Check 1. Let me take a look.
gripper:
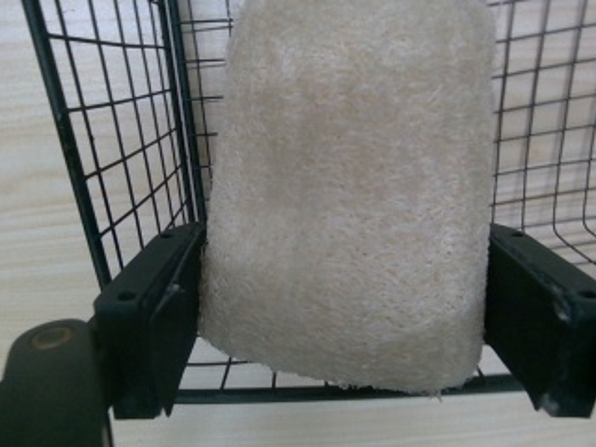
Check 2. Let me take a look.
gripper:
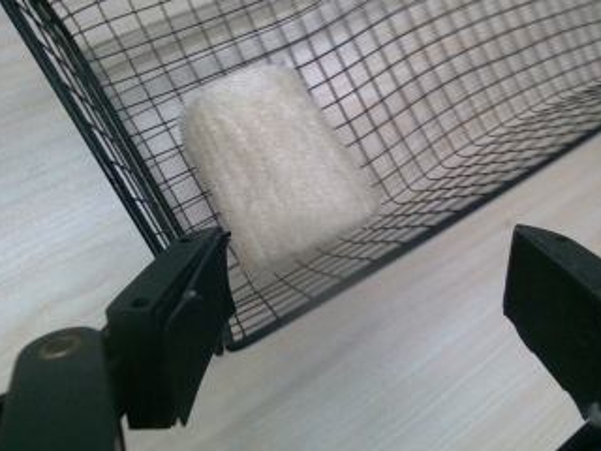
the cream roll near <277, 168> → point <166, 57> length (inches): 3.9
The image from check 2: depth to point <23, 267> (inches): 7.6
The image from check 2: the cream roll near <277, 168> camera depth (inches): 6.1
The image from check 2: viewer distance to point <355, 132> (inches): 9.0
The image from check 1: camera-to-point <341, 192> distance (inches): 2.8
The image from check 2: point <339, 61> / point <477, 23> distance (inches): 3.9
